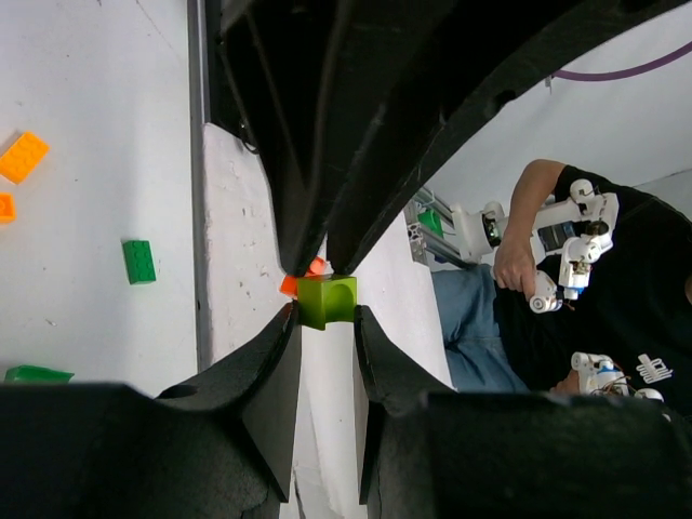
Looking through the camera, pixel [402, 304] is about 733 millimeters away.
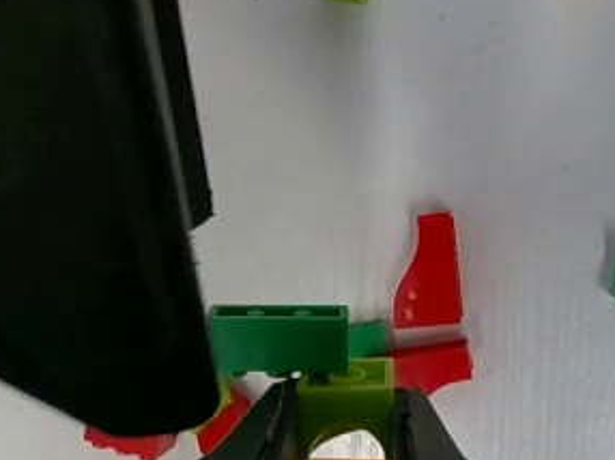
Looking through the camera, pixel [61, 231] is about 78 millimeters away.
